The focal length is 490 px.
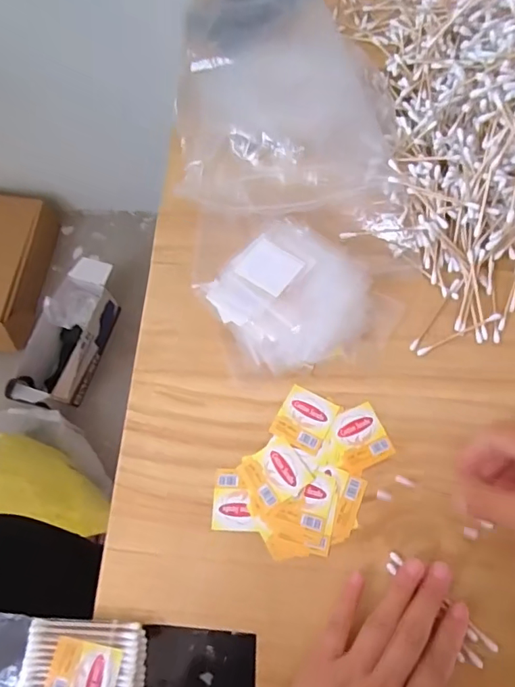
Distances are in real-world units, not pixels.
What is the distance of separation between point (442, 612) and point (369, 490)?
0.087 meters

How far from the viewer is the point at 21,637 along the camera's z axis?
0.324 metres

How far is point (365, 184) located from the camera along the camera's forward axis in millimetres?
418

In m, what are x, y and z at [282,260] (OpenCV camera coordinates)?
(0.020, -0.066, 0.395)

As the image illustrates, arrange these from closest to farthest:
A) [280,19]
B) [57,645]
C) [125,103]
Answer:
[57,645] → [280,19] → [125,103]

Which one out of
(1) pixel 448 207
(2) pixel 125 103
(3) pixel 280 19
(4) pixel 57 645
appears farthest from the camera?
(2) pixel 125 103

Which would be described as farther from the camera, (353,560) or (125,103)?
(125,103)

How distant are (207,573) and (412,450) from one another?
17.1 cm

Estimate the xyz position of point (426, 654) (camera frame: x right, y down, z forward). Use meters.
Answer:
(0.104, 0.192, 0.304)

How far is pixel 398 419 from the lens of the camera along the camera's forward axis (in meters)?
0.373

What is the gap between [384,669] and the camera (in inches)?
11.78

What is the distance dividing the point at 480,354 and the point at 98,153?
4.272 ft

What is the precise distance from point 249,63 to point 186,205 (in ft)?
0.490

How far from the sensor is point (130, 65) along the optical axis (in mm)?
1383

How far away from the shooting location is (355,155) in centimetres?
42.7

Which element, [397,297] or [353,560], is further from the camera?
[397,297]

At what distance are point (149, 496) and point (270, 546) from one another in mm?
95

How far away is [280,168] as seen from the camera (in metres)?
0.427

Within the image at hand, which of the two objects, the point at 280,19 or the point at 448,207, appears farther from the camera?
the point at 280,19

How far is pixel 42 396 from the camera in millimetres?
831

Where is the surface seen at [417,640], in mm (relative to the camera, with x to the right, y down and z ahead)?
(99, 183, 305)

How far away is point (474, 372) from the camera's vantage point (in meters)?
0.383

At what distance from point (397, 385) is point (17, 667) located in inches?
12.64
